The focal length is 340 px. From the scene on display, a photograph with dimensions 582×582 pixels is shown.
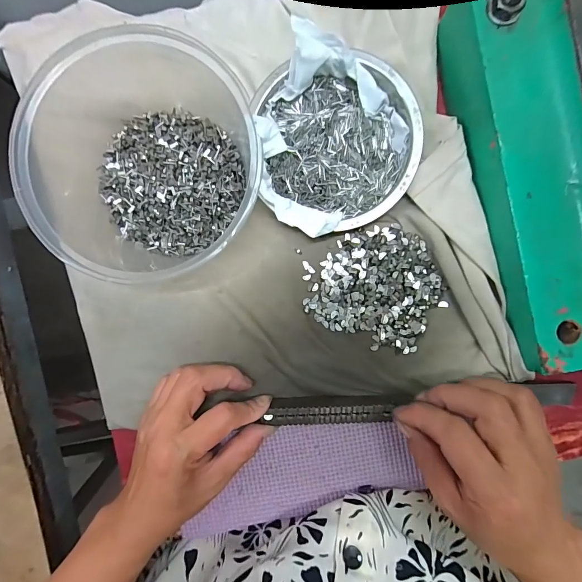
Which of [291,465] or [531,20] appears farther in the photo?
[291,465]

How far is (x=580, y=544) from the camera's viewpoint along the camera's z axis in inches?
8.36

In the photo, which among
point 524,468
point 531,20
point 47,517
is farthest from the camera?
point 47,517

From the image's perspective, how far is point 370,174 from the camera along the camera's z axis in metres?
0.253

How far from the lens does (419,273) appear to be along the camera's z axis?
0.825 ft

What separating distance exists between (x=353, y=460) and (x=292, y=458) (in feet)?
0.156

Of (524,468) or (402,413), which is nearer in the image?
(524,468)

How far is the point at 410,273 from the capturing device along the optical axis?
0.249 metres

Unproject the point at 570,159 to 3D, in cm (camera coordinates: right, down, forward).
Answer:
(16.6, -7.8, 20.3)

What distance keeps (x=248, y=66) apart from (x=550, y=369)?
0.296 m

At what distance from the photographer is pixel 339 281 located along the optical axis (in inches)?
10.13

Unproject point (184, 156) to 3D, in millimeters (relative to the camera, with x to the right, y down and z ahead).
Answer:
(-74, -93, 237)

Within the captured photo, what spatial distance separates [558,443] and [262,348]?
24.7cm

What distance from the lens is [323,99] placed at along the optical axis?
25.1 cm

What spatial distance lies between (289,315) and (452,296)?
0.121 metres

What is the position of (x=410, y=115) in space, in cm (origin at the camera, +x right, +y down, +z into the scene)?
(8.2, -12.0, 23.5)

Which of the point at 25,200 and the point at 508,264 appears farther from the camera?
the point at 508,264

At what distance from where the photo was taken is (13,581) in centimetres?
24.7

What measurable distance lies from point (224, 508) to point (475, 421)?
0.661ft

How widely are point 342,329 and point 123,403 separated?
0.179 meters

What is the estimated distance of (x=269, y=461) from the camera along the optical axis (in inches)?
10.58

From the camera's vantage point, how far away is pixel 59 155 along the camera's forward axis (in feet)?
0.792

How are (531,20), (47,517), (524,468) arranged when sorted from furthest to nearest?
1. (47,517)
2. (531,20)
3. (524,468)
